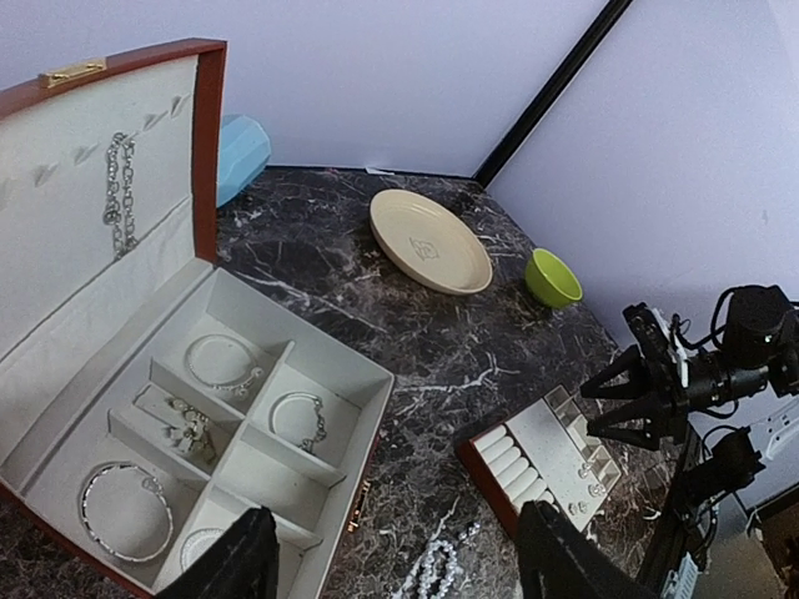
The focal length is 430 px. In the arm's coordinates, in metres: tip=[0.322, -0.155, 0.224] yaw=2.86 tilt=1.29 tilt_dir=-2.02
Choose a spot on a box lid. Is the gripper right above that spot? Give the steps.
Box lid: pixel (68, 296)
Spot straight below the gripper: (235, 596)
Error right in the image ≈ -0.142 m
Error up in the image ≈ 0.107 m
Image right, in the arm's axes = (cos(yaw), sin(yaw)) = (cos(2.86), sin(2.86)) = (-0.961, 0.278)
Image up, in the arm's axes = (-sin(yaw), cos(yaw)) = (-0.278, -0.961)
Move = error right × image right + error up × image up = -0.142 × (-0.961, 0.278) + 0.107 × (-0.278, -0.961) = (0.107, -0.142) m
New position = tip + move = (0.322, -0.155) + (0.107, -0.142) = (0.429, -0.297) m
Length of the move = √(0.107² + (-0.142)²) = 0.178 m
Lined up (within 0.02 m)? 0.178 ≥ 0.02, so no
